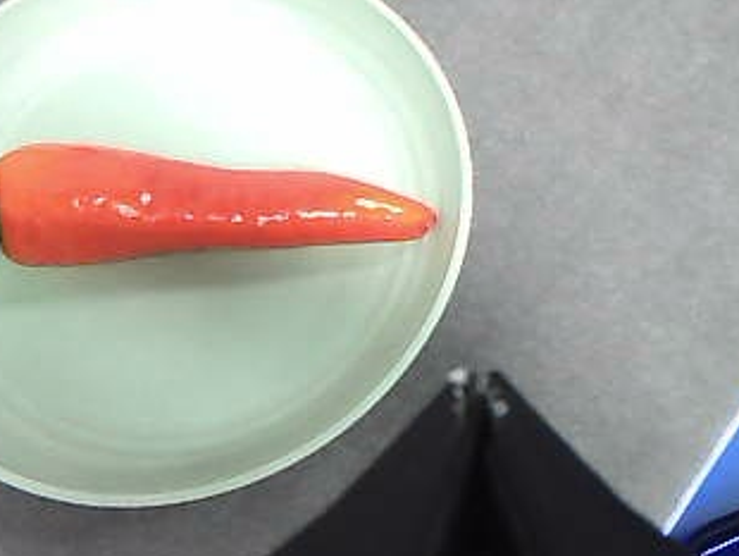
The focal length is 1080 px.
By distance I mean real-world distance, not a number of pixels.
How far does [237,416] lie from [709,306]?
0.525ft

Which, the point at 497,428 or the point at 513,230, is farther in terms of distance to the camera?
the point at 513,230

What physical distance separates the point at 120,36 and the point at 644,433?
239 mm

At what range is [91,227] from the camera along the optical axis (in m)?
0.35

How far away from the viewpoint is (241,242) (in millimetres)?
358

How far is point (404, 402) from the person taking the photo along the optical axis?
0.36 metres

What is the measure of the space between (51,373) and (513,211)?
163mm

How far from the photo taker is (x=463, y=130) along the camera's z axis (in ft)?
1.17

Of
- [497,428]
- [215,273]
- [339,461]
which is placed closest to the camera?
[497,428]

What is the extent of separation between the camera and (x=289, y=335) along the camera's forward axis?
36.8cm

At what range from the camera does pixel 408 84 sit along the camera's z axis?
0.37 m

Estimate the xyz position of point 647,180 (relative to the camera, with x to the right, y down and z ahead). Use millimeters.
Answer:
(98, -34, 374)

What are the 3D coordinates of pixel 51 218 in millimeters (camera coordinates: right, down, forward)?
(-99, -19, 353)

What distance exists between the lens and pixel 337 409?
34.9 centimetres

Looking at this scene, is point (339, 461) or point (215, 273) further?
point (215, 273)

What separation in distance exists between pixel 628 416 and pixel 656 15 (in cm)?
15.3

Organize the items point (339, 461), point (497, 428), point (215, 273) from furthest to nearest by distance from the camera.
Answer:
point (215, 273), point (339, 461), point (497, 428)

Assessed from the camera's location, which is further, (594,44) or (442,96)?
(594,44)

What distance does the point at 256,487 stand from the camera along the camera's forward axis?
1.162 feet

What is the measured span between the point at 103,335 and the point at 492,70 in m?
0.17

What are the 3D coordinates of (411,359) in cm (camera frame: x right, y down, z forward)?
(1.3, 2.5, 34.3)

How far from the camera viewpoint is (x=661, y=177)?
14.70 inches

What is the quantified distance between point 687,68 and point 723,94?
0.65 inches
